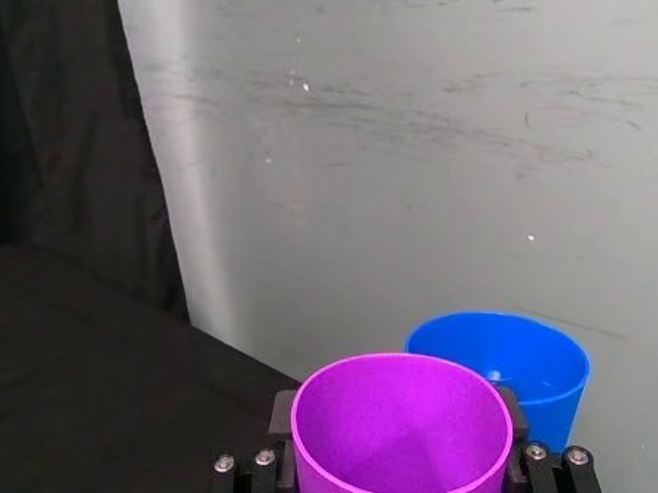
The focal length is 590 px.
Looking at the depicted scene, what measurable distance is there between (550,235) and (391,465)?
49.9 centimetres

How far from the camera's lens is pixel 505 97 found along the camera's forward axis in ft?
1.94

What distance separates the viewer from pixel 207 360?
523 millimetres

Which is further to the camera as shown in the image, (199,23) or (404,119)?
(199,23)

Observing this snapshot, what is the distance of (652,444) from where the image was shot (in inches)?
24.54

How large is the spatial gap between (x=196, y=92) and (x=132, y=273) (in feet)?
1.00

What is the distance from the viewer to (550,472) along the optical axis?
137 mm

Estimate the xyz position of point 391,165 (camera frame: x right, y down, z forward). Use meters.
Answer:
(0.078, -0.100, 0.719)

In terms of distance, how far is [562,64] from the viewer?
54.2cm

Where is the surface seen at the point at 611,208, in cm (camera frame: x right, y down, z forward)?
(27.7, -3.7, 56.1)

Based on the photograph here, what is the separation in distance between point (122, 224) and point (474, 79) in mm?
585

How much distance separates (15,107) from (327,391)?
31.17 inches

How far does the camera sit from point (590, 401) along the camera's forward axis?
654mm

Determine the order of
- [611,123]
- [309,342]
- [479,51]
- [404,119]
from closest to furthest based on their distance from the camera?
[611,123] < [479,51] < [404,119] < [309,342]

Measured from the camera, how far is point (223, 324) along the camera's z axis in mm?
1113

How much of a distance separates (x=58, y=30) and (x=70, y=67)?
51mm

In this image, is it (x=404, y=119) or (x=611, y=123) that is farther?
(x=404, y=119)

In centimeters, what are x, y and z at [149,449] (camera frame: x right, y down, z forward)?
(-12.8, 14.5, 42.8)

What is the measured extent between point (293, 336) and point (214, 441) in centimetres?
55.5

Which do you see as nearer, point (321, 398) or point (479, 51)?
point (321, 398)

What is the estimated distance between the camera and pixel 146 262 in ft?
3.11

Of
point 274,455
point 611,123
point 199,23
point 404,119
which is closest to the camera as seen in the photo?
point 274,455

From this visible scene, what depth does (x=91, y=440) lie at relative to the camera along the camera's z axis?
439 mm
